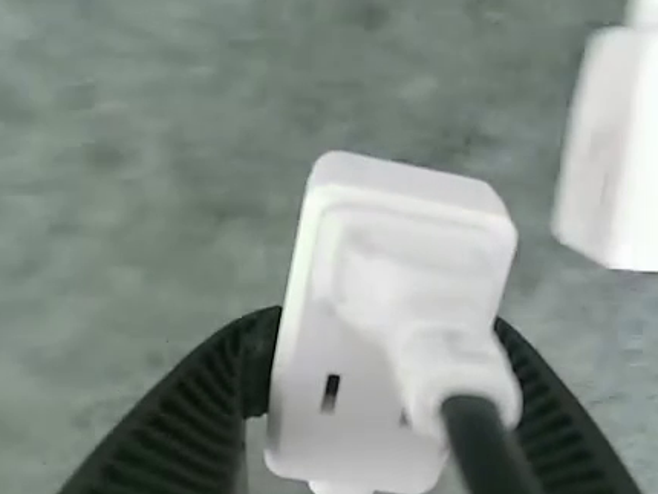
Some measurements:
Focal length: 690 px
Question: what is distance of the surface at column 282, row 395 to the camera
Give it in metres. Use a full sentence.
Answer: The picture puts the surface at column 282, row 395 at a depth of 0.111m.

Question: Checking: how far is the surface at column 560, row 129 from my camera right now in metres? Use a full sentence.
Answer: The camera's distance to the surface at column 560, row 129 comes out to 0.159m.

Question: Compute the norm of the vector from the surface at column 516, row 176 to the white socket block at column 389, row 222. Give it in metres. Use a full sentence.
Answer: From the surface at column 516, row 176 to the white socket block at column 389, row 222 it is 0.075m.

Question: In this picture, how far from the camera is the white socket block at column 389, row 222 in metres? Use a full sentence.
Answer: Seen from the camera, the white socket block at column 389, row 222 lies at a depth of 0.098m.

